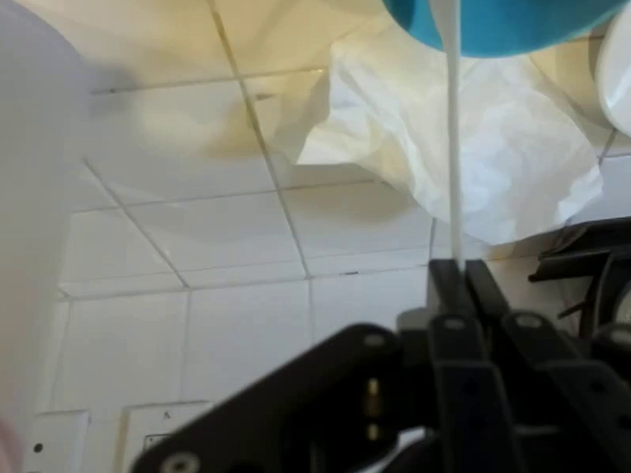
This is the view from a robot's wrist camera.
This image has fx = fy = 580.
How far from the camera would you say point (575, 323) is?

47.8 cm

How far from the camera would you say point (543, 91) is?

30.4 cm

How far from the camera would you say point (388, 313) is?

52.1 cm

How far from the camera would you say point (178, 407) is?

50.1 cm

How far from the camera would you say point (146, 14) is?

28.0 cm

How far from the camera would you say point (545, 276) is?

50.7 cm

